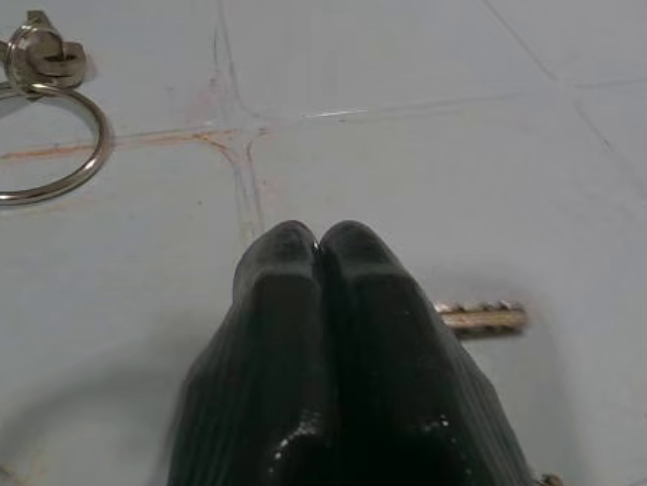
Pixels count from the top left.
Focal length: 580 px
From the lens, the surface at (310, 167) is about 0.148 m away.
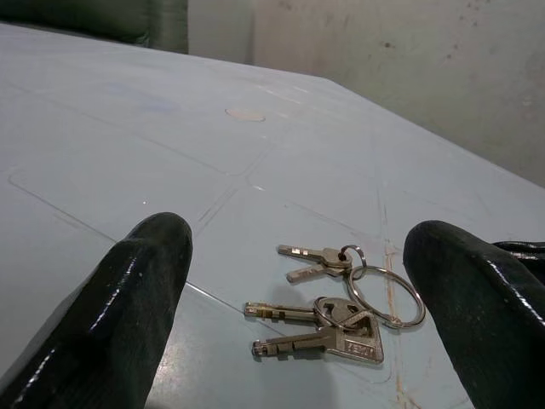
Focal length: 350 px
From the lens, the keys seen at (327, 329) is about 0.149 m away.
